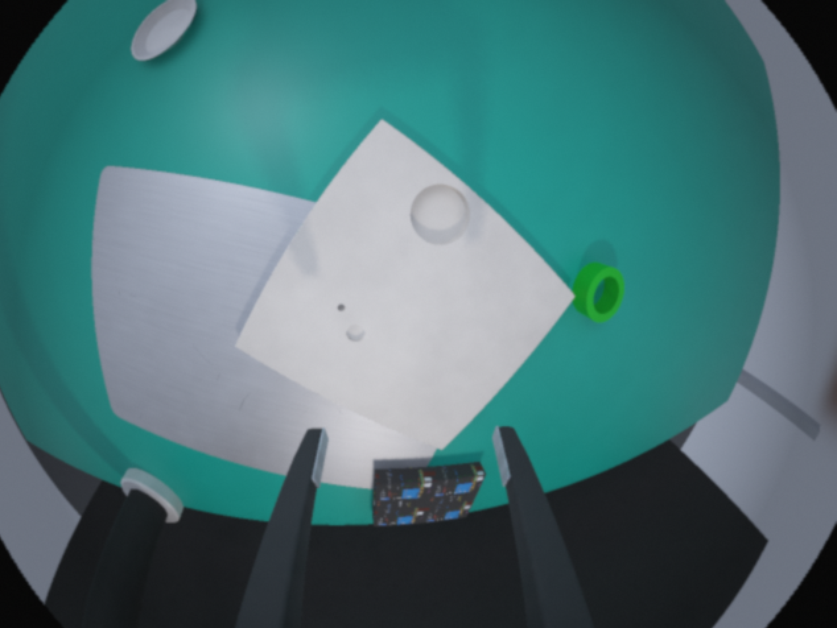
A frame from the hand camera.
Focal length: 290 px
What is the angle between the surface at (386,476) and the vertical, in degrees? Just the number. 1
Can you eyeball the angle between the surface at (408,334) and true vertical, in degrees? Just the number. 90
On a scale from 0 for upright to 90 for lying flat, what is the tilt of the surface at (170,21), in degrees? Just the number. 89
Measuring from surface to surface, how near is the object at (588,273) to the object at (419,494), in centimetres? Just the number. 17
